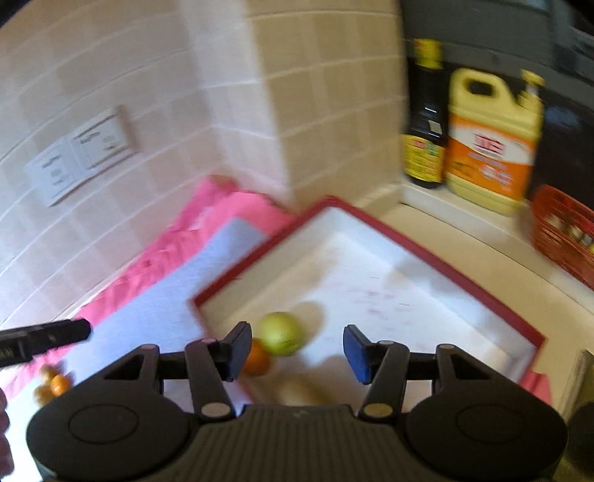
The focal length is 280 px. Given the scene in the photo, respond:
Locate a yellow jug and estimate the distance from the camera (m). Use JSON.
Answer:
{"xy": [494, 141], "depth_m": 0.305}

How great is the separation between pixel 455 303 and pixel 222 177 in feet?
1.423

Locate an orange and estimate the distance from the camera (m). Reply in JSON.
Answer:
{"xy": [257, 360], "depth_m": 0.274}

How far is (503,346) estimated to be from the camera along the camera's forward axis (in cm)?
22.3

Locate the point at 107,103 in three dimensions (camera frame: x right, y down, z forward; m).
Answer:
(-0.289, -0.243, 0.295)

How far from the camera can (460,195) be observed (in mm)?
420

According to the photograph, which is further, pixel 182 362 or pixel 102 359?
pixel 102 359

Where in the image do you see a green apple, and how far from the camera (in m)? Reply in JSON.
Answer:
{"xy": [281, 333], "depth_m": 0.278}

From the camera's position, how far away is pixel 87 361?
33.9 cm

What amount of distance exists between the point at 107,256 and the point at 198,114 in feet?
0.979

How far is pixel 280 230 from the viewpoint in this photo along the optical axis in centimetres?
33.2

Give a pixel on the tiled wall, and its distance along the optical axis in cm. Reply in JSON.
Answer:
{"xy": [130, 67], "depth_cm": 28.5}

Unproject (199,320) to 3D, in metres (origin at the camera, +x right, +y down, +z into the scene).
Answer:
(-0.106, 0.061, 0.280)

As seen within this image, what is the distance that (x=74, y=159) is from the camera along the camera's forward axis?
0.299 m

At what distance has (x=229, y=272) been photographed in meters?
0.317

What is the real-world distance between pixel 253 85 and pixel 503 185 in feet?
1.280

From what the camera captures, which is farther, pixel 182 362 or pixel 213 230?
pixel 213 230

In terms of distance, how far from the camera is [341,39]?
10.71 inches

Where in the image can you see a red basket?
(564, 237)

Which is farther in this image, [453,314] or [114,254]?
[114,254]

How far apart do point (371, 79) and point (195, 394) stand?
0.432 metres

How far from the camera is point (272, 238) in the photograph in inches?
13.04

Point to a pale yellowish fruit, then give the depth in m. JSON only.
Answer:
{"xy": [303, 394], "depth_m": 0.224}
